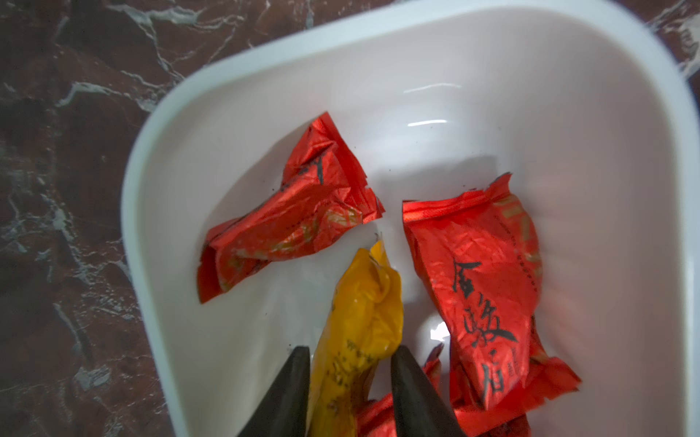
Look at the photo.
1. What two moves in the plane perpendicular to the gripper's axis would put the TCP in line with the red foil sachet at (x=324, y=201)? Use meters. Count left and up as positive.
[+0.012, +0.042]
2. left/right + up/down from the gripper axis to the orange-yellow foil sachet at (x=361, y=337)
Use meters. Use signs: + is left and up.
[-0.004, +0.014]
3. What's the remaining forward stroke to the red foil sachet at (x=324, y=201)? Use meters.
0.045
